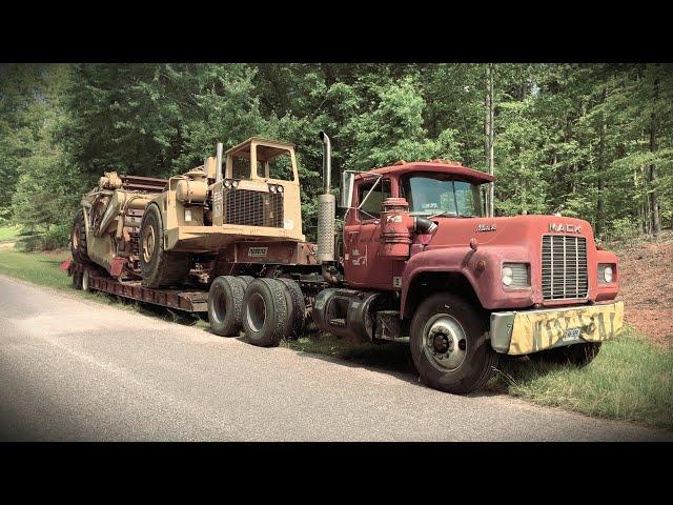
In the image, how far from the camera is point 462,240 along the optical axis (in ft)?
19.7

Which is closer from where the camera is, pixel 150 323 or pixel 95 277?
pixel 150 323

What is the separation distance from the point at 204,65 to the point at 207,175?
570 cm

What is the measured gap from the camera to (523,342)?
5.03 meters

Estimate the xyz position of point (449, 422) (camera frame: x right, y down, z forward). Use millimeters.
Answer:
(937, 1408, 4496)

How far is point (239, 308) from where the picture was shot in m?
8.84

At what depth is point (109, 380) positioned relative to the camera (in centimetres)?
570

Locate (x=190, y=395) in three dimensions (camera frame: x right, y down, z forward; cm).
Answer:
(-140, 137, 522)

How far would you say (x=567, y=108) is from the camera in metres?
18.7

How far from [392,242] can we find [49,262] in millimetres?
25498

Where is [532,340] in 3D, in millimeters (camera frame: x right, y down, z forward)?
(1843, 825, 5098)

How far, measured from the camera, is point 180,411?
465cm

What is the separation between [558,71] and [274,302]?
1118 centimetres

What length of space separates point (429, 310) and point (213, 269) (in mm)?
6300

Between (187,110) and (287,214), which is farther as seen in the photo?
(187,110)

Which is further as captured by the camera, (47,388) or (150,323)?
(150,323)

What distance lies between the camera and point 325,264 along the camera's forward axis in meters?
8.16

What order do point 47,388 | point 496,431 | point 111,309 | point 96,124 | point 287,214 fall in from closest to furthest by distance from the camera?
point 496,431 < point 47,388 < point 287,214 < point 111,309 < point 96,124

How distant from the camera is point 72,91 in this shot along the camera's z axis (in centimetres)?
1227

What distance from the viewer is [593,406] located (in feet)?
15.6

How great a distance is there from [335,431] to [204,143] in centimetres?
1511

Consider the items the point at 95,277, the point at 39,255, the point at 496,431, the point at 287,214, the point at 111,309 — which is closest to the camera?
the point at 496,431

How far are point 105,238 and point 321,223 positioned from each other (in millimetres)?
9438
